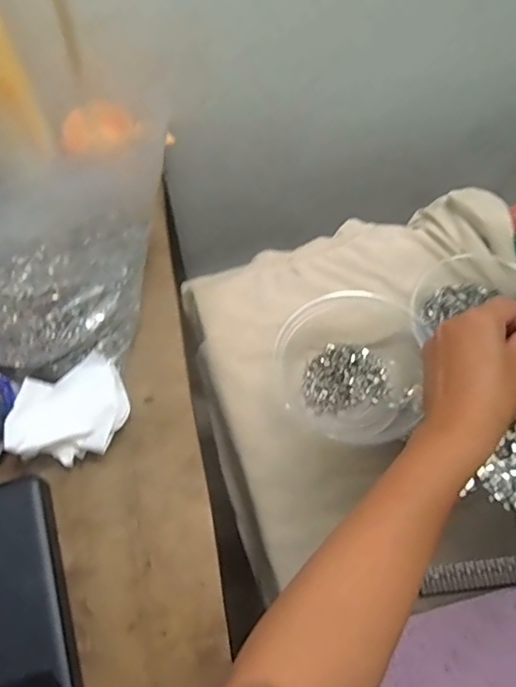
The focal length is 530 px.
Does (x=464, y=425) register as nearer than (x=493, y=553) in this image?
Yes

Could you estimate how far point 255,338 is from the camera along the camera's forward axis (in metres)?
0.49

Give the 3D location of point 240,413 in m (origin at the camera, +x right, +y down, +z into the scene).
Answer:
(-0.015, 0.062, 0.467)

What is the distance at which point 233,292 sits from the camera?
510mm

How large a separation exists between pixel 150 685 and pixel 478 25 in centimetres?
77.6

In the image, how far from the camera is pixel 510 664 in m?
0.38

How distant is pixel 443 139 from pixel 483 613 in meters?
0.69

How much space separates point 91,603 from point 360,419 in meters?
0.25

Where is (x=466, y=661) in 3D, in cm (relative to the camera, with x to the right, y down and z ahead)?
(15.1, 23.1, 38.3)

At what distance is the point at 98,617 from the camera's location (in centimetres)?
36.8

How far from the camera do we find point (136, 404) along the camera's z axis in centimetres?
43.6

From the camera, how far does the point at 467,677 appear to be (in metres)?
0.38

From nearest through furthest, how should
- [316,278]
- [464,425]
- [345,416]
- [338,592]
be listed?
[338,592], [464,425], [345,416], [316,278]

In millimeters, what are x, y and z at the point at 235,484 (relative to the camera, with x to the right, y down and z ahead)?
(-22, 133, 496)

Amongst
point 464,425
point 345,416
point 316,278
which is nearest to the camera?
point 464,425

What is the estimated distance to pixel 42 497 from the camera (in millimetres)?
387

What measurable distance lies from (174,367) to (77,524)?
142 mm

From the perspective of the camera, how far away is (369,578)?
0.927 ft

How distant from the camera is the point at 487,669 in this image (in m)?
0.38

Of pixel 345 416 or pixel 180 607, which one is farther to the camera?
pixel 345 416

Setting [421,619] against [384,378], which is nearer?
[421,619]

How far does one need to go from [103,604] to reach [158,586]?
0.04m
